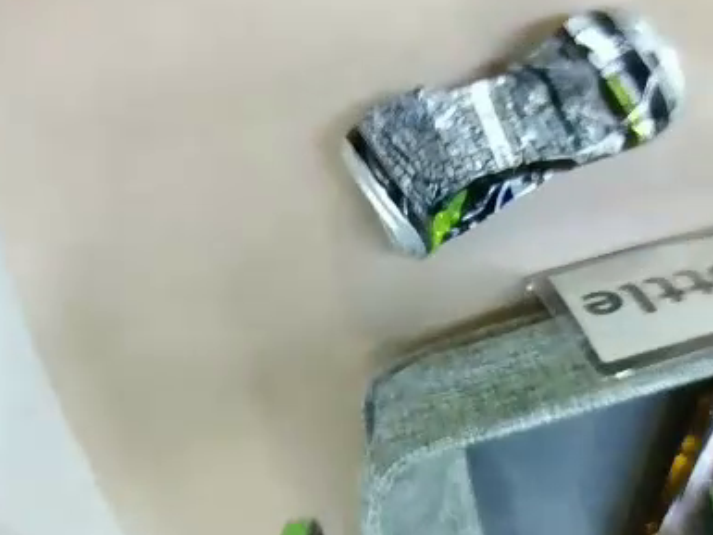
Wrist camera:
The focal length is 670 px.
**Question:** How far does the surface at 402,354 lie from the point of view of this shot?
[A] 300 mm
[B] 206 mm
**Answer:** [A] 300 mm

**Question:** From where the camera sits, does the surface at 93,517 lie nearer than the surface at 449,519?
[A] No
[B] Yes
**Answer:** [A] No

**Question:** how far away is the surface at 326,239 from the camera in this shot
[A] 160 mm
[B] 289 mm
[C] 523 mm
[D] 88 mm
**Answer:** [B] 289 mm

